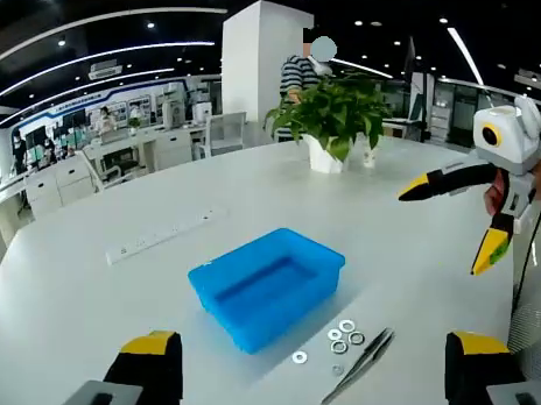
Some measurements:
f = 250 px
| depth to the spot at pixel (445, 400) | 13.0 centimetres |
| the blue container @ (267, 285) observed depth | 32.7 centimetres |
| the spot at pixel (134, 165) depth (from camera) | 309.0 centimetres |
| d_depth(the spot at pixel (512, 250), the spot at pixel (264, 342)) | 8.2 centimetres |
